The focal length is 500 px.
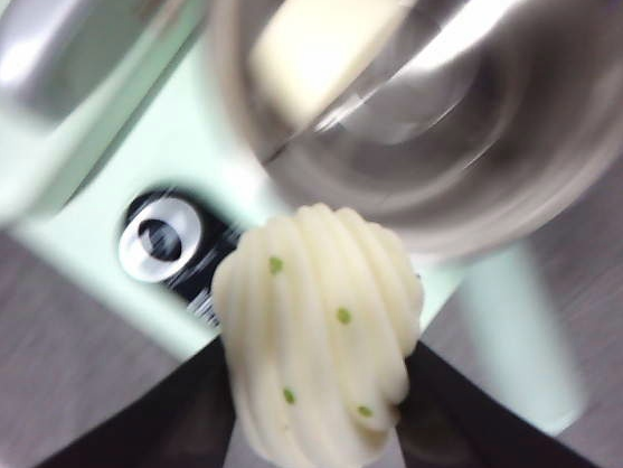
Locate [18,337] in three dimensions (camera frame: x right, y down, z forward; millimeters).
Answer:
(-178, 63, 310)

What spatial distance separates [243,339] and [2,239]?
0.870 ft

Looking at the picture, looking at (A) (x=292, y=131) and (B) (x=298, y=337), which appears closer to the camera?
(B) (x=298, y=337)

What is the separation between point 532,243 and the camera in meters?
0.32

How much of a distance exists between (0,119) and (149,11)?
0.254 feet

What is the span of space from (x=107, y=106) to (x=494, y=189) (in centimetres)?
16.7

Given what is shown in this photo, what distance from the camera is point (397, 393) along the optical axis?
9.7 centimetres

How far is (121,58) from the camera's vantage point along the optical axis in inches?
8.46

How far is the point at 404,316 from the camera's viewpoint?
0.10 m

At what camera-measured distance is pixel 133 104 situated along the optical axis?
240 millimetres

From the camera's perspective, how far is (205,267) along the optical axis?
253mm

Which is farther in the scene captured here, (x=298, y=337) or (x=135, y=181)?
(x=135, y=181)

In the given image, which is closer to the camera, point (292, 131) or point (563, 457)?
point (563, 457)

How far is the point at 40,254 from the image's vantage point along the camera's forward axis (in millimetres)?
306

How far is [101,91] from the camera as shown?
0.22m

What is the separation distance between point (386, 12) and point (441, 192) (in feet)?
0.23

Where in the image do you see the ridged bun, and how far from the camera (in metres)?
[321, 334], 0.093 metres

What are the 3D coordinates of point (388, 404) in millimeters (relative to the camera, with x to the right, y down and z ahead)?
(15, 32, 97)
